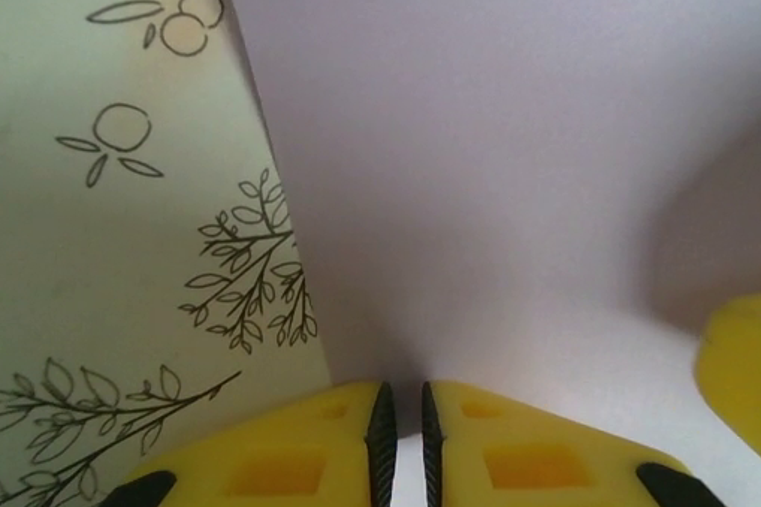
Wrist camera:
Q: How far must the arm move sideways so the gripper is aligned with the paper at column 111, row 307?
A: The side-to-side move that centers the gripper on the paper at column 111, row 307 is 1.4 inches to the left.
